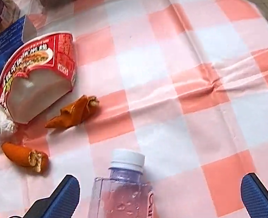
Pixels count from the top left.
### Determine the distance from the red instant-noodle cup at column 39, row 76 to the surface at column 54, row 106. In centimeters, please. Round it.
5 cm

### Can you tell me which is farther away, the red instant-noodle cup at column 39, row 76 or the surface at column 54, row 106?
The surface at column 54, row 106

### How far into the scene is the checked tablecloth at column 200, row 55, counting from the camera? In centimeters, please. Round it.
25 cm

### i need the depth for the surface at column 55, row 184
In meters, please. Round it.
0.23 m

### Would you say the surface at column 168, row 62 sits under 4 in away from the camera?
No

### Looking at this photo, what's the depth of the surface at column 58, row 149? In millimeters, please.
248 mm

